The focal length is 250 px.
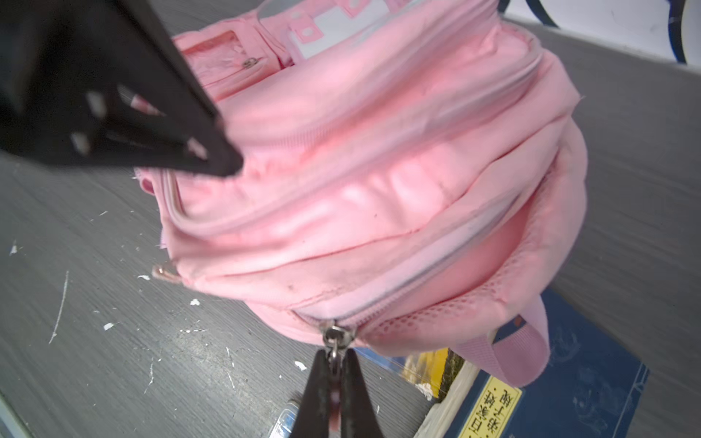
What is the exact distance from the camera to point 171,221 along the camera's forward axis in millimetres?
130

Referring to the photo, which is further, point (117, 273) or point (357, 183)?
point (117, 273)

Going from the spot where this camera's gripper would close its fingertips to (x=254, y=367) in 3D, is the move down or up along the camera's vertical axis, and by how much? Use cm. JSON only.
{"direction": "down", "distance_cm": 8.8}

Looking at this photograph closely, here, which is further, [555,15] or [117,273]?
[555,15]

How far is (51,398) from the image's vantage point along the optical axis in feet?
0.875

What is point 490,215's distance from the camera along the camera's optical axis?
0.102m

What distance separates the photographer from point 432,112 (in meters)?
0.113

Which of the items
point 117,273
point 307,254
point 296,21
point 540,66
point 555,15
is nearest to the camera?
point 307,254

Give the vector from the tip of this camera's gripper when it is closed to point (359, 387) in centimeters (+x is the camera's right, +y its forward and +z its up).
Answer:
(0.8, -2.2, 0.5)

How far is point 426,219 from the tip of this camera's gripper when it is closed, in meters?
0.066

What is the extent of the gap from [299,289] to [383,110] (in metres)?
0.088

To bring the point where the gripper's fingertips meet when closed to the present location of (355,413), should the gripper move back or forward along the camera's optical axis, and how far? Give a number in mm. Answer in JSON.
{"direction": "back", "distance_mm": 31}

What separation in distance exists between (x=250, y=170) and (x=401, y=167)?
75mm

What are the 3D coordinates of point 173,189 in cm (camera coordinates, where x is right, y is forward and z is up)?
(-9.0, 13.7, 1.7)

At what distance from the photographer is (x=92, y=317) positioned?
28.8cm

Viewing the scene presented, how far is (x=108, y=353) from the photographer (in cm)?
27.3

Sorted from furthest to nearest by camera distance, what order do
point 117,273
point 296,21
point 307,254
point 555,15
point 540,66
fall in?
point 555,15, point 117,273, point 296,21, point 540,66, point 307,254

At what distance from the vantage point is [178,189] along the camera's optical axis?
13.7 cm

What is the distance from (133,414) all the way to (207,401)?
8.2cm

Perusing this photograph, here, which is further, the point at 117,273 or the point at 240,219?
the point at 117,273

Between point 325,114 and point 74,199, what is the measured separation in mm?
419

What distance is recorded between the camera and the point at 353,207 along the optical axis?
110mm

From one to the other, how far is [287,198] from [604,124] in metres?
0.382

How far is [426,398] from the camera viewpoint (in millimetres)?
217

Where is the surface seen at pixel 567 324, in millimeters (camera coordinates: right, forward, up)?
(192, 203, -80)

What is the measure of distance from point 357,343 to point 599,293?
278 millimetres

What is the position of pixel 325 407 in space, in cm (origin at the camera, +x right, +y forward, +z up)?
(-0.3, 6.7, -4.7)
